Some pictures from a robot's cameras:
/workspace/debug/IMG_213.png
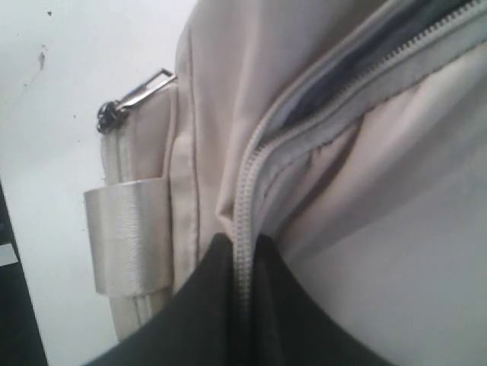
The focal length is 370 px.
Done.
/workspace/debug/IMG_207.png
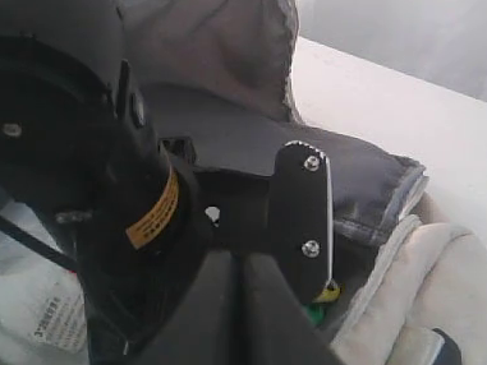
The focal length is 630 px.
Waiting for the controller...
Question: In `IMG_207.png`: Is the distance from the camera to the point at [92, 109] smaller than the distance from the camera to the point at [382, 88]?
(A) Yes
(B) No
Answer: (A) Yes

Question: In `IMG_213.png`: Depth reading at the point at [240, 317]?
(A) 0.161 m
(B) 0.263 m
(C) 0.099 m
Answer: (C) 0.099 m

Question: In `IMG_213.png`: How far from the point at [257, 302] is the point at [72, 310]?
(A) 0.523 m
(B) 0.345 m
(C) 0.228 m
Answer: (C) 0.228 m

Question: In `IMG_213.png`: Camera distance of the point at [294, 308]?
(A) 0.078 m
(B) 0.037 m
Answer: (A) 0.078 m

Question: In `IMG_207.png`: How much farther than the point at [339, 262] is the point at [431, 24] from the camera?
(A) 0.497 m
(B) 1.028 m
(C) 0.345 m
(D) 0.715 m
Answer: (C) 0.345 m

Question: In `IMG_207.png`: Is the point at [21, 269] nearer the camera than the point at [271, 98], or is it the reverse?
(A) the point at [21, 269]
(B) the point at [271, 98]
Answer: (A) the point at [21, 269]

